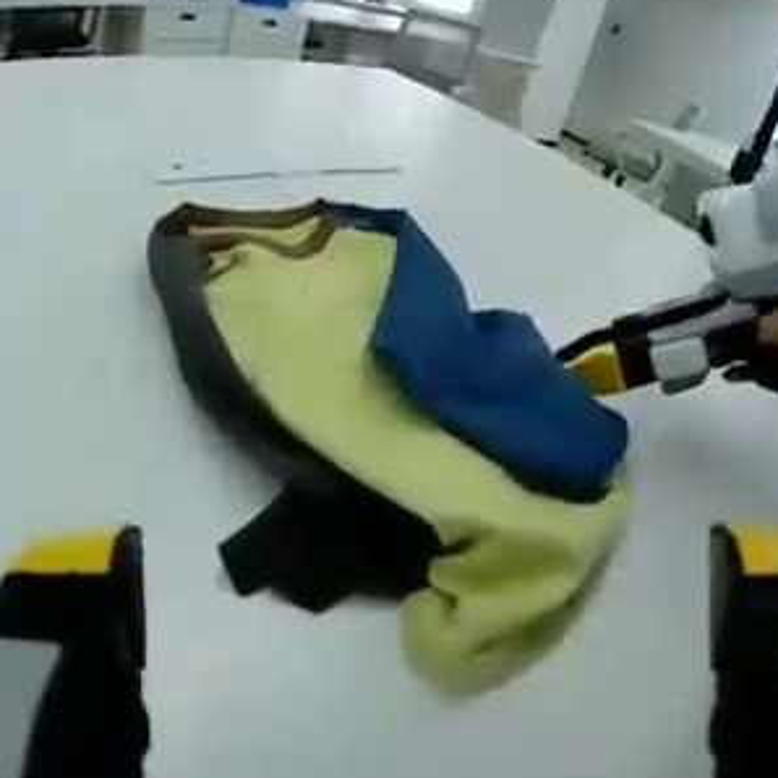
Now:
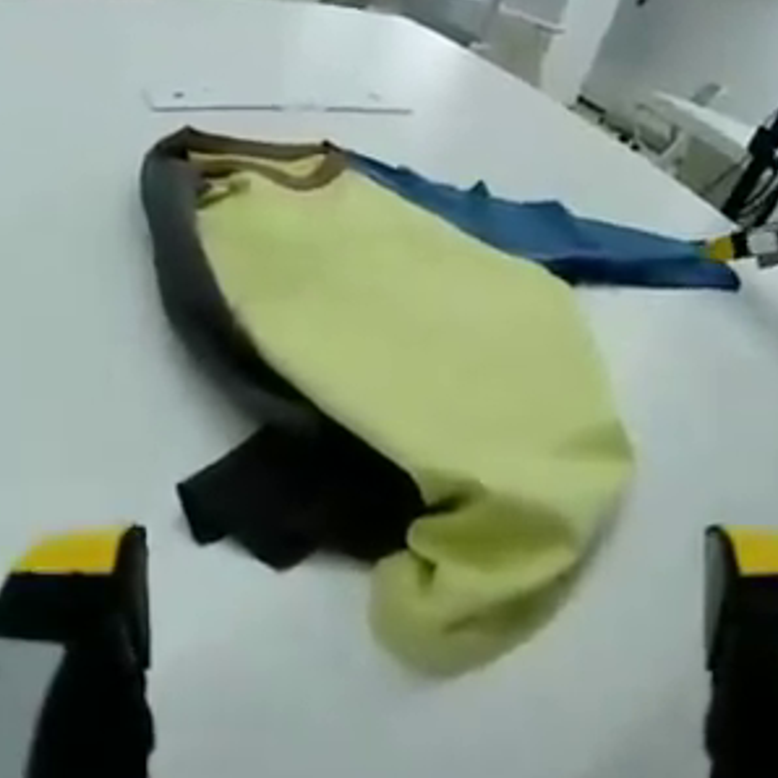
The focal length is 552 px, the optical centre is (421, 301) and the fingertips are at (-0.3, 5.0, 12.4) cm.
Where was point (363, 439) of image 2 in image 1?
[379, 492]
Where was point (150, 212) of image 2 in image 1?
[160, 289]
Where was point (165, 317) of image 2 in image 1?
[185, 389]
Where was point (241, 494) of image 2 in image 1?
[275, 549]
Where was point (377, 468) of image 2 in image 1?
[395, 518]
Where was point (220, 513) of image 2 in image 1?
[258, 566]
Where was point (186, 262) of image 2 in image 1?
[200, 336]
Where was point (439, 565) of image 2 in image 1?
[460, 597]
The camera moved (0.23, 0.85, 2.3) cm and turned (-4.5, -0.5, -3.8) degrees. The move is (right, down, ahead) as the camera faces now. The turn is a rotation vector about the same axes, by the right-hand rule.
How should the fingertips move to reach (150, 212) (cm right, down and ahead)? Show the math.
In image 1: (160, 289)
Lens distortion: too large to triangulate
Depth ~ 27.8 cm
Right of the camera ~ -15.1 cm
Down from the camera ~ -5.0 cm
Offset = (right, down, depth) - fingertips = (-15.1, -5.0, 27.8) - (-0.3, 5.0, 12.4) = (-14.8, -10.0, 15.4) cm
Between the fingers? no
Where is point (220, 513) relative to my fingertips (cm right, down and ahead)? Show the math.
In image 1: (258, 566)
Lens distortion: too large to triangulate
Depth ~ 17.6 cm
Right of the camera ~ -7.1 cm
Down from the camera ~ 7.5 cm
Offset = (right, down, depth) - fingertips = (-7.1, 7.5, 17.6) - (-0.3, 5.0, 12.4) = (-6.8, 2.5, 5.2) cm
Between the fingers? no
